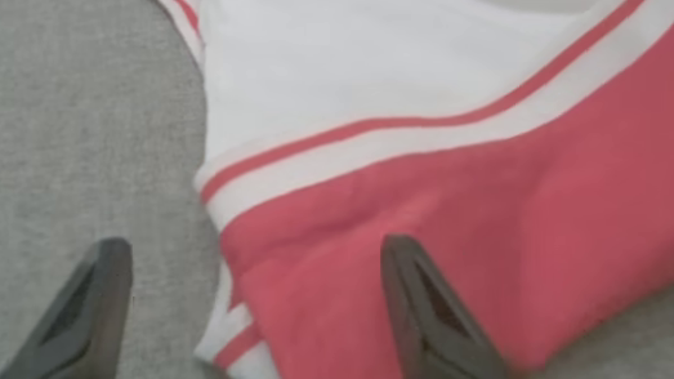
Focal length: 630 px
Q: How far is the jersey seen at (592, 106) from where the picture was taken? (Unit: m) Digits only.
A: 0.159
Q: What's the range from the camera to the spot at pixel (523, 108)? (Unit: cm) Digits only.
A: 15.8
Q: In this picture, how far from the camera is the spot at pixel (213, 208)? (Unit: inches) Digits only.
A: 4.9
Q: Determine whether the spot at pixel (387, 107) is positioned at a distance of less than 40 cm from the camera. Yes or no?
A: yes
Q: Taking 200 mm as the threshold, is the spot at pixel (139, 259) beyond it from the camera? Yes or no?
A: no
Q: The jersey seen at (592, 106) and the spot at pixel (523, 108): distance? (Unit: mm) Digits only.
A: 16
